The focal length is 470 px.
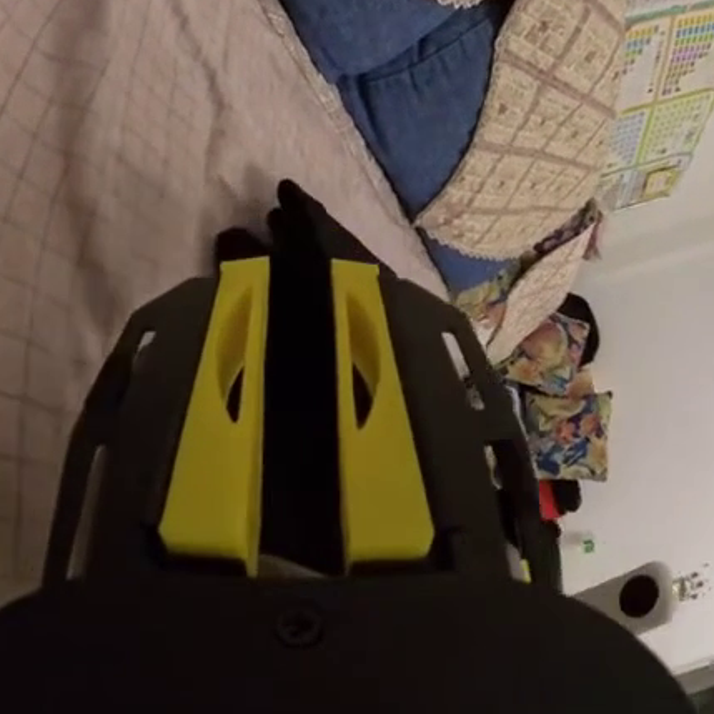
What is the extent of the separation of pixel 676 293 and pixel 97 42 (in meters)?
3.558

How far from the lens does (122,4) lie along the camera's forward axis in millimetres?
202

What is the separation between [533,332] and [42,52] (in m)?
2.881

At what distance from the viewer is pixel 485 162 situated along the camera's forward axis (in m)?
0.932

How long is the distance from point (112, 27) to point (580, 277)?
3421mm

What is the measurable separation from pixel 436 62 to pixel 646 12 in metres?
1.082

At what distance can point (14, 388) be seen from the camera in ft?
0.476

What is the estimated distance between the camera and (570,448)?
2789mm

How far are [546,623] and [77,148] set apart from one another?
0.756 ft

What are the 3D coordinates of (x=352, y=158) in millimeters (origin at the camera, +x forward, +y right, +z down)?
(688, -3, -307)

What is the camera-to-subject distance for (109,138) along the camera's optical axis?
0.643 feet

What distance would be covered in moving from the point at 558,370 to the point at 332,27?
8.696 feet

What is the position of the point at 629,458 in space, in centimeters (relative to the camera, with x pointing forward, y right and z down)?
(295.7, 187.2, 75.6)

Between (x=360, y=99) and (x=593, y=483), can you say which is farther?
(x=593, y=483)

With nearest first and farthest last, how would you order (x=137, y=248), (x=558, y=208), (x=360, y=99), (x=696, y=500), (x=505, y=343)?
(x=137, y=248)
(x=360, y=99)
(x=558, y=208)
(x=505, y=343)
(x=696, y=500)

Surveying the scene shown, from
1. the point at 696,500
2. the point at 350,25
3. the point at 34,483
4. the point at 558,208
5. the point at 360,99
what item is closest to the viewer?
the point at 34,483

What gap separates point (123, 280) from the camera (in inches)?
8.13

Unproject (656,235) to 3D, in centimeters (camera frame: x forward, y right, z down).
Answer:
(280.0, 208.0, -73.1)

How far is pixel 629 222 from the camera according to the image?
2630 millimetres

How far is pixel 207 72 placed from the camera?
299mm

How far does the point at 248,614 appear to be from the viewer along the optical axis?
0.054 metres

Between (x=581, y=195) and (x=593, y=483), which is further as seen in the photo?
(x=593, y=483)

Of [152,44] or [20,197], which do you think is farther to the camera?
[152,44]
